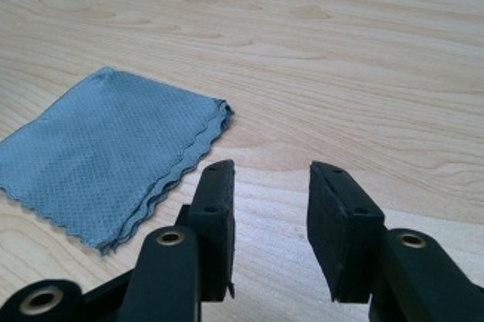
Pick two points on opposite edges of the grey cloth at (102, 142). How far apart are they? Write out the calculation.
True size ≈ 12.1 cm
Opposite edges: (37, 214), (157, 83)
Size in the image = √((157 - 37)² + (214 - 83)²) = 178 px
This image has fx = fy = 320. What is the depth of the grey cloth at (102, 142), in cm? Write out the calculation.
Distance from the camera = focal length · true size / size in the image = 320 · 12.1 / 178 = 21.8 cm
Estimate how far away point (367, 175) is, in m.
0.179
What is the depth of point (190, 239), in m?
0.071
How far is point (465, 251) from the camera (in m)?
0.148
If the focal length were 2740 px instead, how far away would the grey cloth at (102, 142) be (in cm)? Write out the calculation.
Distance from the camera = focal length · true size / size in the image = 2740 · 12.1 / 178 = 186.3 cm
